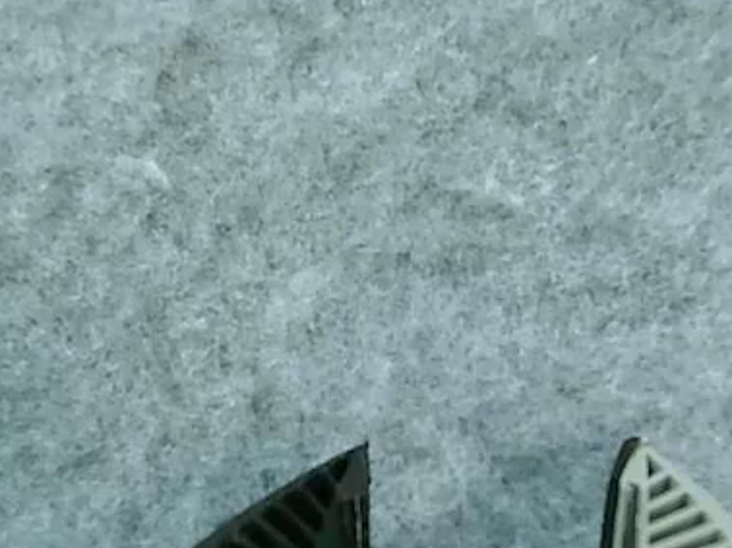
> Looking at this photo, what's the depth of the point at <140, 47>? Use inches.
6.0 inches
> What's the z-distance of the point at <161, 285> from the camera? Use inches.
5.8 inches
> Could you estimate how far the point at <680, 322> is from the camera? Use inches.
4.9 inches
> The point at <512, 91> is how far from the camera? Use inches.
5.3 inches
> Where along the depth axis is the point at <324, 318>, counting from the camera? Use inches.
5.5 inches
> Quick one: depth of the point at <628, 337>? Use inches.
5.0 inches
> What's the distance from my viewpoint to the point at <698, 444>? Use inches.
4.8 inches
